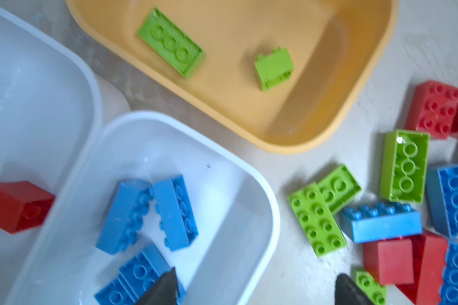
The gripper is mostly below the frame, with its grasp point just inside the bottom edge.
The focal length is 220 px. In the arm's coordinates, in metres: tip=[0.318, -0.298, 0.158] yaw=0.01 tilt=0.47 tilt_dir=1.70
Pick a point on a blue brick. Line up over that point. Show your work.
Blue brick: at (453, 203)
Spot straight below the gripper: (261, 213)
Offset right in the image ~ 0.188 m
Offset up in the image ~ 0.011 m
Image right, in the arm's axes = (cos(yaw), sin(yaw)) = (cos(0.01), sin(0.01)) = (1.000, 0.010)
Image up, in the arm's axes = (-sin(yaw), cos(yaw)) = (-0.010, 1.000)
Move = offset right * image right + offset up * image up = 0.188 * (1.000, 0.010) + 0.011 * (-0.010, 1.000) = (0.188, 0.013) m
Goal = tip + move = (0.318, -0.298) + (0.188, 0.013) = (0.506, -0.285) m
Distance to move = sqrt(0.188**2 + 0.013**2) = 0.188 m
Lined up before the move (within 0.02 m)? 0.188 >= 0.02, so no
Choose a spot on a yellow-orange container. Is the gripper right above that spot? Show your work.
Yellow-orange container: at (326, 14)
Spot straight below the gripper: (261, 213)
Offset right in the image ~ 0.067 m
Offset up in the image ~ 0.191 m
Image right, in the arm's axes = (cos(yaw), sin(yaw)) = (cos(0.01), sin(0.01)) = (1.000, 0.010)
Image up, in the arm's axes = (-sin(yaw), cos(yaw)) = (-0.010, 1.000)
Move = offset right * image right + offset up * image up = 0.067 * (1.000, 0.010) + 0.191 * (-0.010, 1.000) = (0.065, 0.192) m
Goal = tip + move = (0.318, -0.298) + (0.065, 0.192) = (0.383, -0.106) m
Distance to move = sqrt(0.065**2 + 0.192**2) = 0.203 m
Lined up (within 0.02 m)? 0.203 >= 0.02, so no
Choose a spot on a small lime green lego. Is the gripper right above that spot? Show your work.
Small lime green lego: at (273, 66)
Spot straight below the gripper: (261, 213)
Offset right in the image ~ 0.012 m
Offset up in the image ~ 0.130 m
Image right, in the arm's axes = (cos(yaw), sin(yaw)) = (cos(0.01), sin(0.01)) = (1.000, 0.010)
Image up, in the arm's axes = (-sin(yaw), cos(yaw)) = (-0.010, 1.000)
Move = offset right * image right + offset up * image up = 0.012 * (1.000, 0.010) + 0.130 * (-0.010, 1.000) = (0.011, 0.130) m
Goal = tip + move = (0.318, -0.298) + (0.011, 0.130) = (0.329, -0.168) m
Distance to move = sqrt(0.011**2 + 0.130**2) = 0.130 m
Lined up (within 0.02 m)? 0.130 >= 0.02, so no
